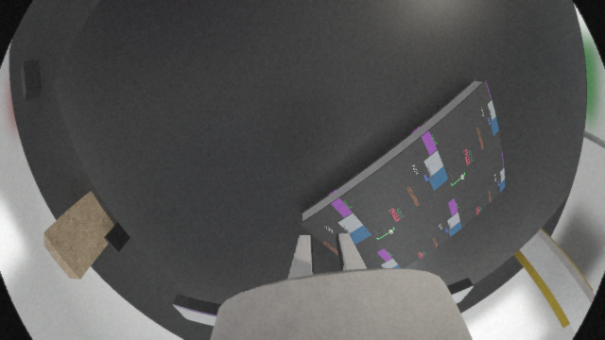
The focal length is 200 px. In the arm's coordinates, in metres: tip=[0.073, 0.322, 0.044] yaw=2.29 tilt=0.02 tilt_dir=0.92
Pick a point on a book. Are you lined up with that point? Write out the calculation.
Book: pixel (418, 186)
Spot straight below the gripper: (315, 175)
Offset right in the picture ~ 0.095 m
Offset up in the picture ~ -0.005 m
Picture right, in the arm's axes = (cos(yaw), sin(yaw)) = (cos(2.29), sin(2.29)) = (-0.659, 0.752)
Picture up, in the arm's axes = (-sin(yaw), cos(yaw)) = (-0.752, -0.659)
Move = offset right * picture right + offset up * picture up = 0.095 * (-0.659, 0.752) + (-0.005) * (-0.752, -0.659) = (-0.059, 0.075) m
Goal = tip + move = (0.073, 0.322) + (-0.059, 0.075) = (0.014, 0.397) m
Length of the move = sqrt((-0.059)**2 + 0.075**2) = 0.095 m
Lined up (within 0.02 m)? 0.095 >= 0.02, so no
